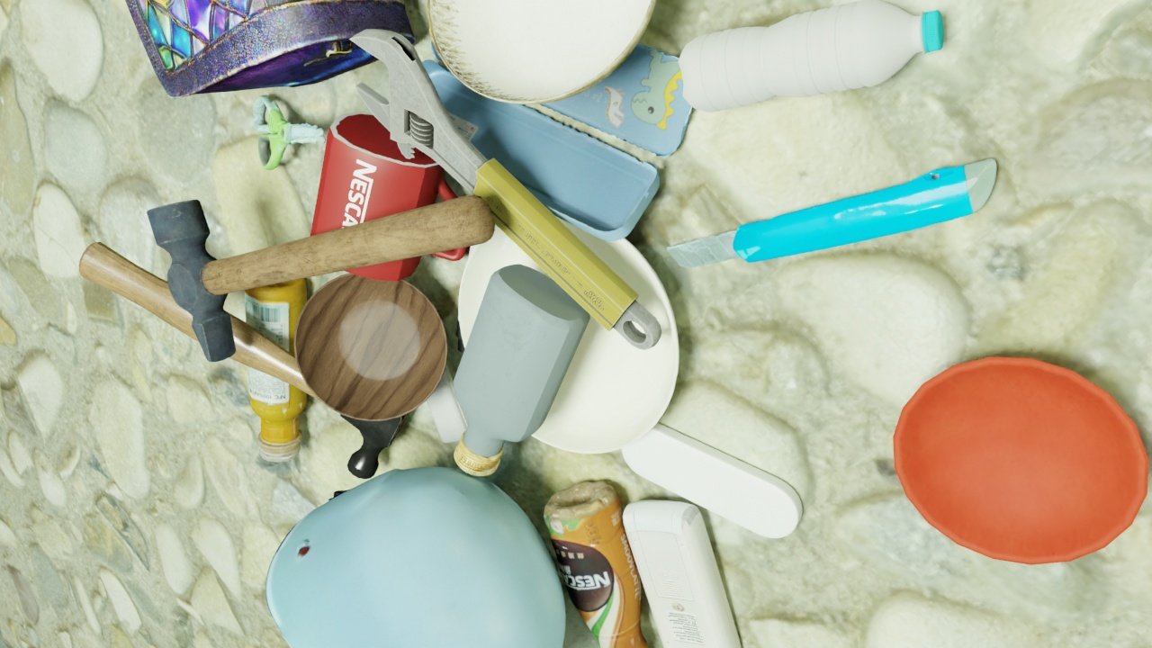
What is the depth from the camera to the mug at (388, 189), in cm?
62.3
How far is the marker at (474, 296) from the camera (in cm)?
63.9
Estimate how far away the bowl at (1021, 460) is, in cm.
45.8
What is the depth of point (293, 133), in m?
0.64
